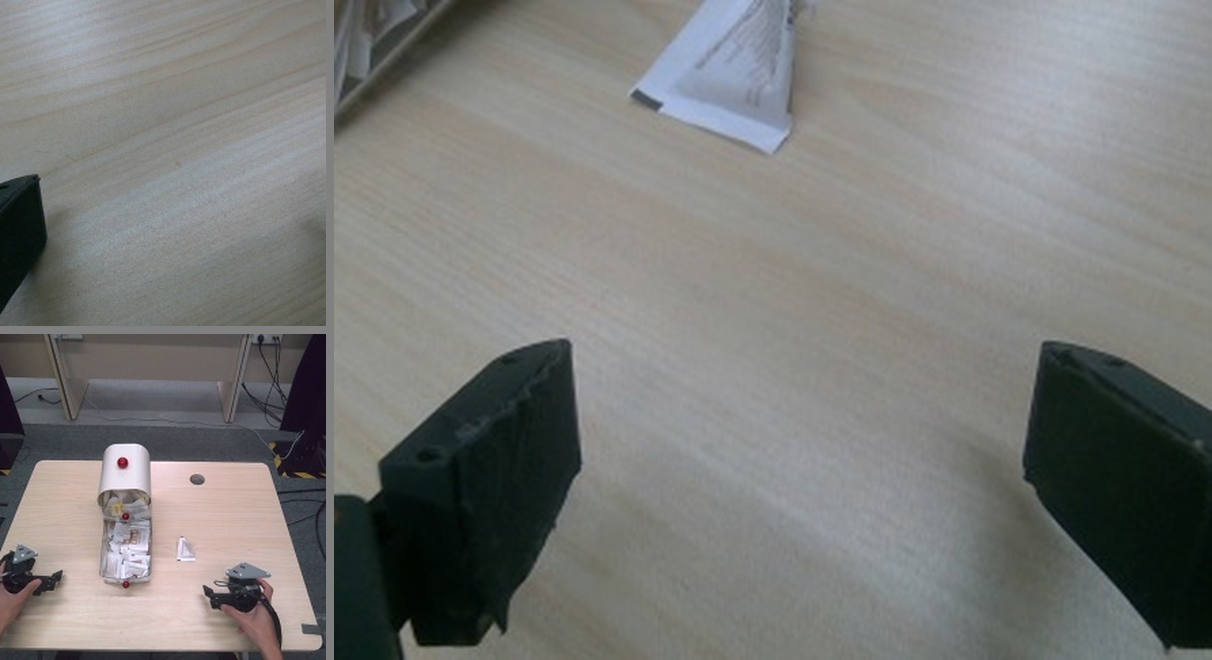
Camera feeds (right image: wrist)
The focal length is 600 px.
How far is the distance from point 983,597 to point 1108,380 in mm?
46

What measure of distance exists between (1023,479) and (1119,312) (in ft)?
0.152

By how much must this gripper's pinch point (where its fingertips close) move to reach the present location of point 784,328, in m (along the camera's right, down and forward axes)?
(-0.001, -0.007, 0.017)

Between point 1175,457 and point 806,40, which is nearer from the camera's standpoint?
point 1175,457

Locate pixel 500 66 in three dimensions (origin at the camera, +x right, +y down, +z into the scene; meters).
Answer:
(-0.086, -0.082, 0.183)

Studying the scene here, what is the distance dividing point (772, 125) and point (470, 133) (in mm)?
86

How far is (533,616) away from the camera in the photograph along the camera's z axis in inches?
3.93

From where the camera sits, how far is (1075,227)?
0.469 feet

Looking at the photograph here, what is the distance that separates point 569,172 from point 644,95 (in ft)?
0.114

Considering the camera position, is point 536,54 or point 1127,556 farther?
point 536,54

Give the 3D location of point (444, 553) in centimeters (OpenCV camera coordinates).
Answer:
(-3.4, 2.4, 6.1)

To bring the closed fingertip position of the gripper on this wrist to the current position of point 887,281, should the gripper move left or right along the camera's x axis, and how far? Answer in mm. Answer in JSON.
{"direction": "right", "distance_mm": 22}

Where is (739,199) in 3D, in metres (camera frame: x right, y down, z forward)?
(-0.009, -0.033, 0.150)

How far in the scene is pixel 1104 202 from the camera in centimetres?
14.7

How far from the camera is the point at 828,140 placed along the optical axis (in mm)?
160

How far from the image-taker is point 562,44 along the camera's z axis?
0.614 ft

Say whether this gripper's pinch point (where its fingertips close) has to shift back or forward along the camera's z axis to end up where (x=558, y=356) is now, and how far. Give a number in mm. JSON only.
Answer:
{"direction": "back", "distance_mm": 30}

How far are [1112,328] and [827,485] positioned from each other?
2.76 inches

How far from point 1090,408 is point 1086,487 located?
0.035 ft

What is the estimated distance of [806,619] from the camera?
9.9cm

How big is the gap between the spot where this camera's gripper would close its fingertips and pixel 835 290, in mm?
28

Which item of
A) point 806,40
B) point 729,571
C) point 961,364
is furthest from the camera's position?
point 806,40

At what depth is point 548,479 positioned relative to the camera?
8.0cm

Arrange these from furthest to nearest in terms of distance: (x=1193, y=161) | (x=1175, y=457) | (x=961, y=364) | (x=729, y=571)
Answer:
(x=1193, y=161)
(x=961, y=364)
(x=729, y=571)
(x=1175, y=457)

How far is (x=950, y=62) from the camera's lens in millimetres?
177

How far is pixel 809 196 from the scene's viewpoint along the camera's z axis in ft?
0.491

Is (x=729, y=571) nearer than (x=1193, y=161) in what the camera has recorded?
Yes
